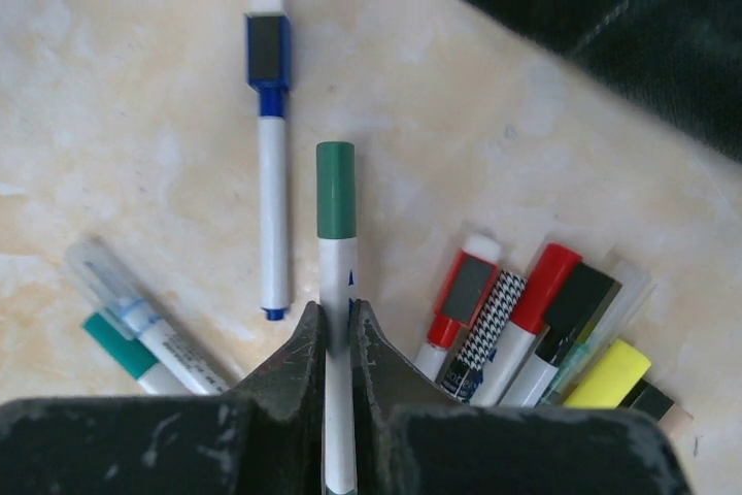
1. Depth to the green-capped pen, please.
14.0 cm.
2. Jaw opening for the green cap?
1.2 cm.
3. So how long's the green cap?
3.0 cm.
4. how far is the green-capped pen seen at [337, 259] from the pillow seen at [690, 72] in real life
11.1 cm.
